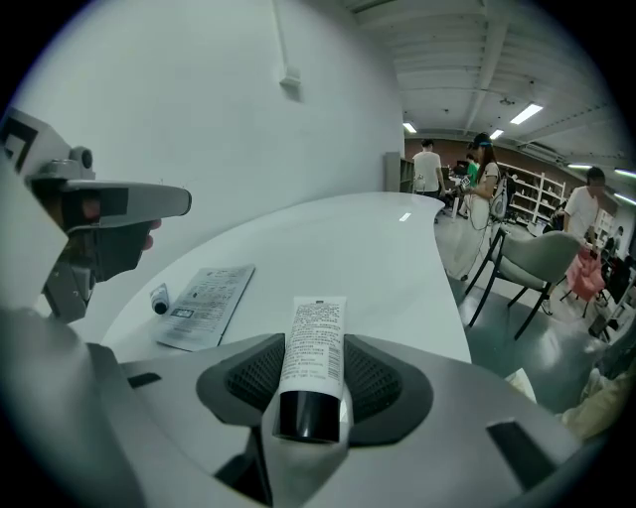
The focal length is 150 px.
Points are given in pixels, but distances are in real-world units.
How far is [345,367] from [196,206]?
533 mm

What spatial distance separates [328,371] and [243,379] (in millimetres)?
53

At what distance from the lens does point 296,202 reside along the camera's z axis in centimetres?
65.1

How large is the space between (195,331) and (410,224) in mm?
456

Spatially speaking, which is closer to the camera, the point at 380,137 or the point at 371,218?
the point at 371,218

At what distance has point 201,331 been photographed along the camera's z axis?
5.34 inches

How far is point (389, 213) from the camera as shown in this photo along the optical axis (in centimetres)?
41.4

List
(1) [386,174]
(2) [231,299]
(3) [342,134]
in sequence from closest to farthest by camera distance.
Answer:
(2) [231,299] → (3) [342,134] → (1) [386,174]

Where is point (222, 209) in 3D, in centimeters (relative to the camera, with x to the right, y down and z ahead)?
(-30.7, -16.8, 43.7)

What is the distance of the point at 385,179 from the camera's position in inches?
49.61

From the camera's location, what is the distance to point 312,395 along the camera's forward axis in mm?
73

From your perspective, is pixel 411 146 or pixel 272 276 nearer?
pixel 272 276

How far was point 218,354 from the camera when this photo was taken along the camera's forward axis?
0.220 ft

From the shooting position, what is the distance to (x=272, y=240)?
328mm

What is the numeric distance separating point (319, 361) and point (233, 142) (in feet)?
1.998

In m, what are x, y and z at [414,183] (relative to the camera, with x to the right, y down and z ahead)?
(1.372, -1.070, 1.716)

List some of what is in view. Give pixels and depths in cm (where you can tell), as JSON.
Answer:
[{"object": "small tube", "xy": [160, 298]}, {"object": "flat sachet", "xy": [206, 302], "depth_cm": 17.6}]

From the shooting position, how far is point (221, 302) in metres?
0.175
